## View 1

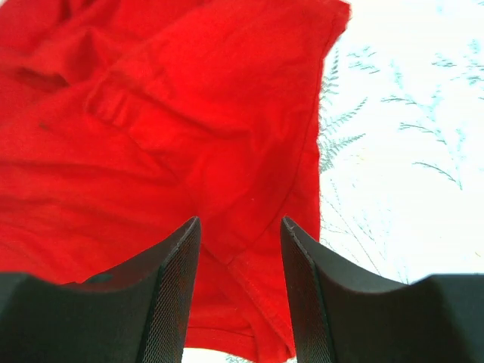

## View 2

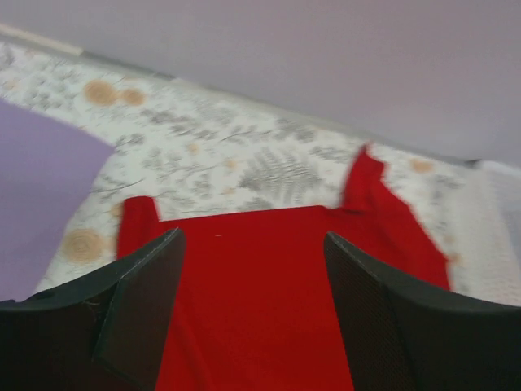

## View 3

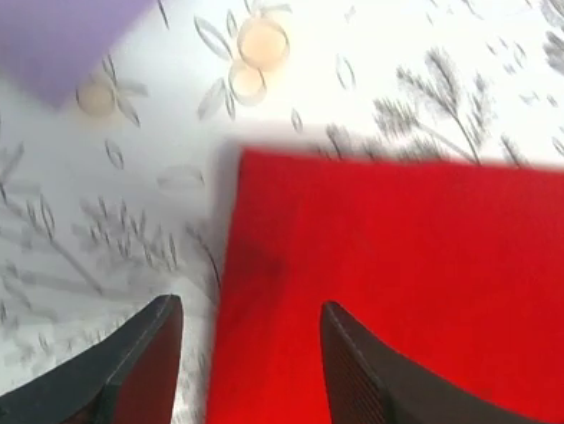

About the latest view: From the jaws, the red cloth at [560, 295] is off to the right as seen in the photo.
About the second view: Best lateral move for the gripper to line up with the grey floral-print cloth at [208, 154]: left.
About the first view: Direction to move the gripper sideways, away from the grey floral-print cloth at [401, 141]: left.
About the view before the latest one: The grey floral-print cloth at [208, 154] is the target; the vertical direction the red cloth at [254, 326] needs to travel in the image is up.
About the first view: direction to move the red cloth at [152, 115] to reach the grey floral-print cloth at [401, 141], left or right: right
